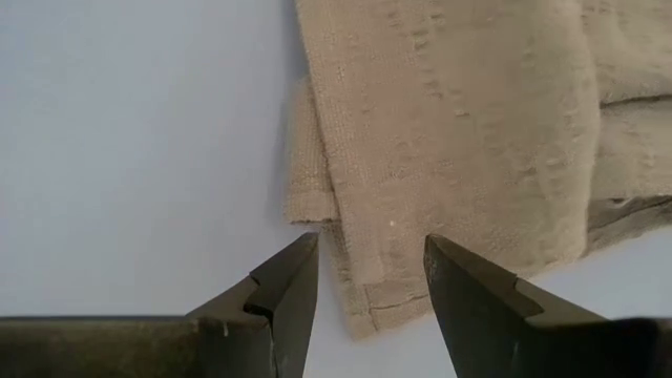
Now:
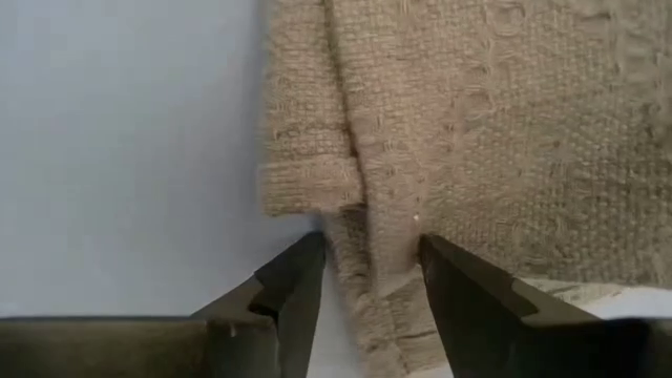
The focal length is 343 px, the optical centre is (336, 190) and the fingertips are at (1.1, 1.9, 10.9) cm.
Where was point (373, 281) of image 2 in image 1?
[353, 273]
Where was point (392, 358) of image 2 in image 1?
[366, 321]
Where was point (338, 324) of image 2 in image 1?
[331, 297]
